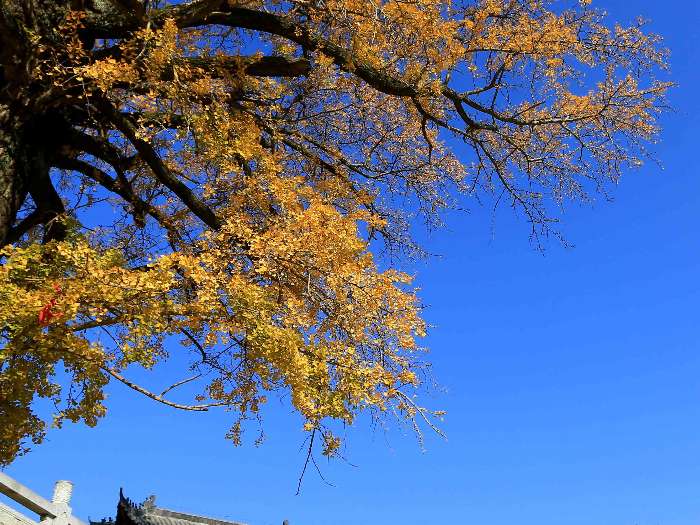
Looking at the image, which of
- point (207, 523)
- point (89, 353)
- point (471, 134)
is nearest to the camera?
point (89, 353)

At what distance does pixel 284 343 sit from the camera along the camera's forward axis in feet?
22.8

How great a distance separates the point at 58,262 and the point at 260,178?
90.5 inches

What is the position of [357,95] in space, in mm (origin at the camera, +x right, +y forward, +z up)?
(142, 9911, 2353)

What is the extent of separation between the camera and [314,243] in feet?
23.8

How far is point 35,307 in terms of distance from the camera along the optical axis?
262 inches

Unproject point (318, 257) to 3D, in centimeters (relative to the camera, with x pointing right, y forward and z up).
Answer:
(-27, 729, 6)

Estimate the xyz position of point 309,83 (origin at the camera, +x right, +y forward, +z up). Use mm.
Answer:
(-517, 9884, 2496)

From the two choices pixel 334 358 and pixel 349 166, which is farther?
pixel 349 166

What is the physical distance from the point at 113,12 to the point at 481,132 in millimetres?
4787

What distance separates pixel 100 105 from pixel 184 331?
2.84 m

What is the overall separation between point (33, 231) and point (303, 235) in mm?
4087

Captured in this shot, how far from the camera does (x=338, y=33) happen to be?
865 cm

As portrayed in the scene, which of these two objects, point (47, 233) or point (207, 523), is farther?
point (207, 523)

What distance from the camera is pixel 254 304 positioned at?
6874 mm

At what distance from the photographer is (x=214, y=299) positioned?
6.78 metres

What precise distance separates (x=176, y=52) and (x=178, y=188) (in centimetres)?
170

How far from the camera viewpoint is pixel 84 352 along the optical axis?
6.94 metres

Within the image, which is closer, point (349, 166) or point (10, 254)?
point (10, 254)

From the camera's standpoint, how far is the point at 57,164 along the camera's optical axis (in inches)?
358

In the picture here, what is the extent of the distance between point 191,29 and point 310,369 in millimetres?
4401

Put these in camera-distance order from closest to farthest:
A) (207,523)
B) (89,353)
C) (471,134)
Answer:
(89,353) → (471,134) → (207,523)

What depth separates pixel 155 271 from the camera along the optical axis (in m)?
6.65
